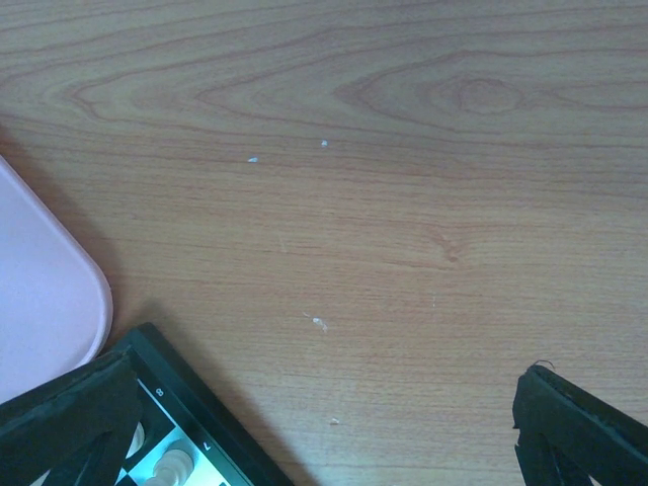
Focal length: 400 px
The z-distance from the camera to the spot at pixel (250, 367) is 0.190 m.
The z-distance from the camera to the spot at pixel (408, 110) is 0.186 m.
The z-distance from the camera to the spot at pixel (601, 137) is 0.177 m.
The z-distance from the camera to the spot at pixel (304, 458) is 0.186 m.
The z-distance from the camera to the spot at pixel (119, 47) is 0.204 m.
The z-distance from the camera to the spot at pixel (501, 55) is 0.183 m.
